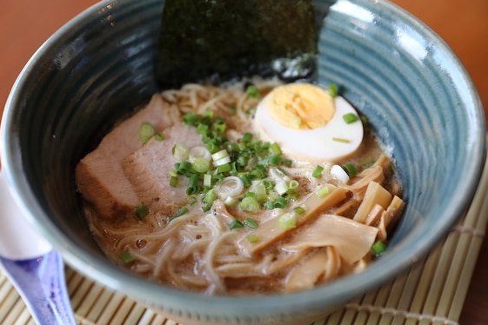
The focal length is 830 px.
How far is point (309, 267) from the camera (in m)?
0.328
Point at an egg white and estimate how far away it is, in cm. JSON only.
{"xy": [313, 136], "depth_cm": 38.2}
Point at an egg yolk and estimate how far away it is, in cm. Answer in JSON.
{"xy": [300, 106], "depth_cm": 39.0}
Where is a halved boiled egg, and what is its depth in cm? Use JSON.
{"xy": [309, 123], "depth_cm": 38.7}
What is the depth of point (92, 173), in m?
0.360
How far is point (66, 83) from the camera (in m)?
0.351
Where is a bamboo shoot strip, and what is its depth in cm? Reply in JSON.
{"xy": [307, 216], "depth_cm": 34.5}
